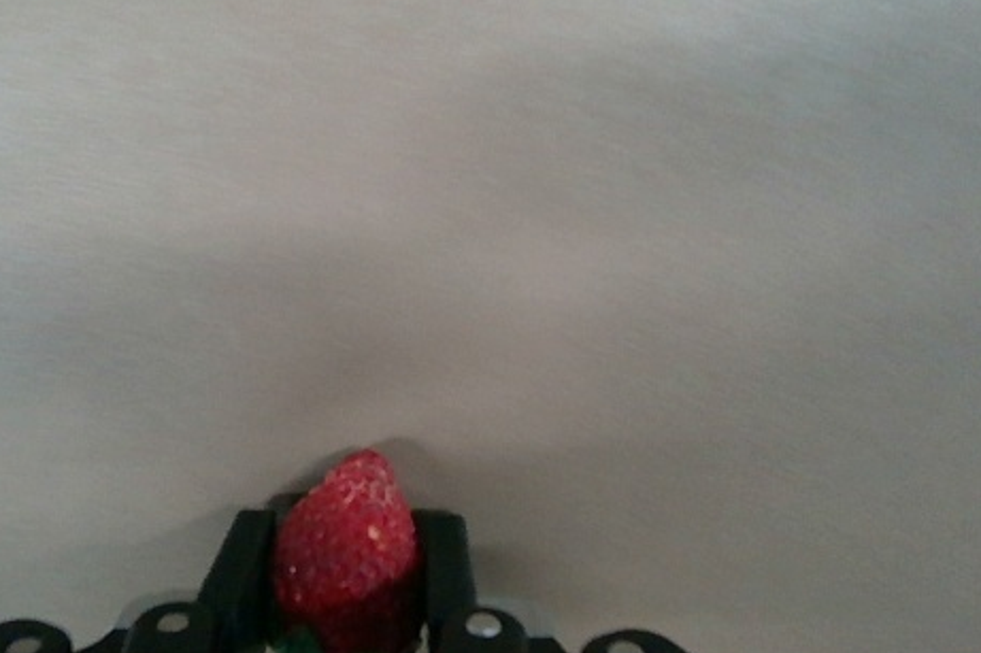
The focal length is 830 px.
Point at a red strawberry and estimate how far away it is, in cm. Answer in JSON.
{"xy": [347, 551], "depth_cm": 13.6}
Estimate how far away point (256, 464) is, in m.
0.158
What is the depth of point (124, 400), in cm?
15.7
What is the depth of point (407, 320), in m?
0.151
